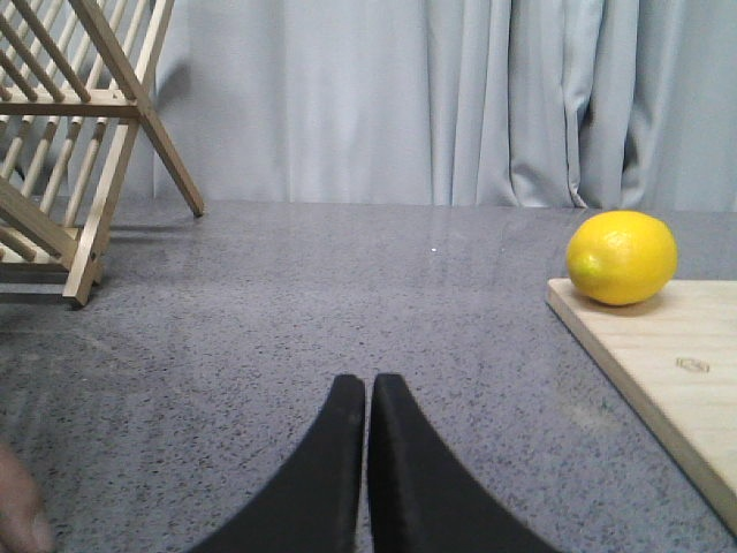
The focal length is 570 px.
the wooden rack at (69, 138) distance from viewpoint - 0.503 m
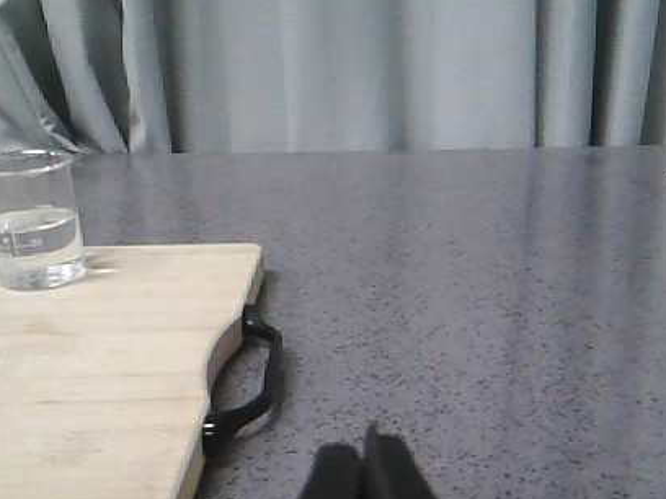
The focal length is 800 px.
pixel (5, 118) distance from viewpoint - 0.782 m
